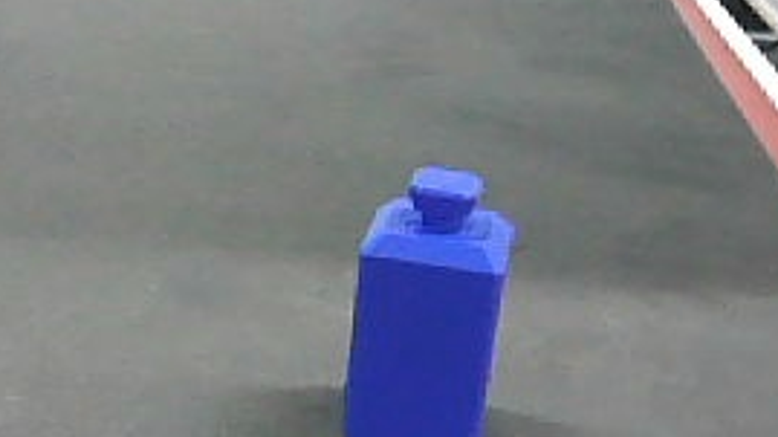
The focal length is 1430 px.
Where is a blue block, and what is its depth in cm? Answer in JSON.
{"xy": [432, 256], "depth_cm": 44.7}
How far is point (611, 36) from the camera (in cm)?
103.7
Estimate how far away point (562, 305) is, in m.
0.606
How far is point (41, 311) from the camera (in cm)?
55.7
